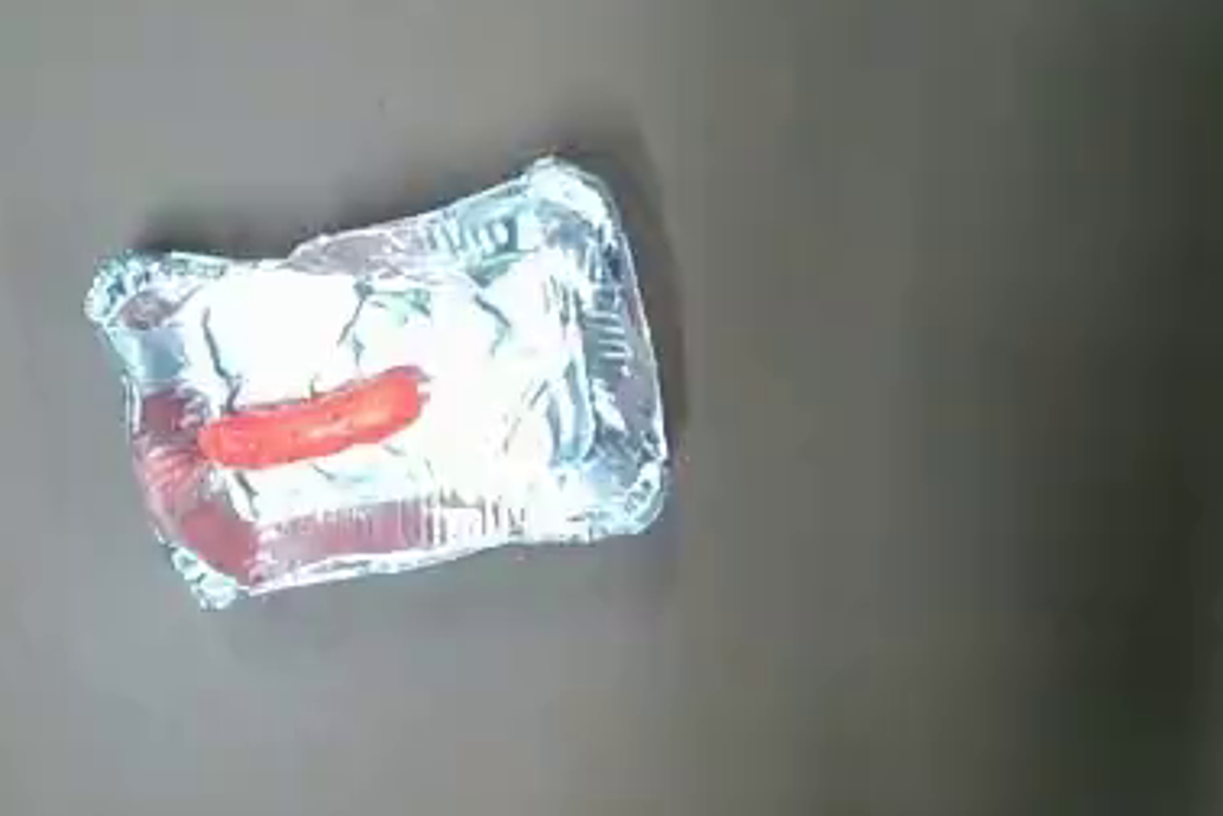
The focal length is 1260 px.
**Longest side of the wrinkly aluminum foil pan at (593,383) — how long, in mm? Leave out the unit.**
227

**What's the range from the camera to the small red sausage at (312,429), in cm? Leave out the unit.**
56.4

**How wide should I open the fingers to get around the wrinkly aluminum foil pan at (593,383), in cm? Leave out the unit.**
14.7

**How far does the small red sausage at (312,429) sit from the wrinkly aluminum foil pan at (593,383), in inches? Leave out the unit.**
5.0

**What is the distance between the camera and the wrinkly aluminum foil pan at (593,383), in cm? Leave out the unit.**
55.4

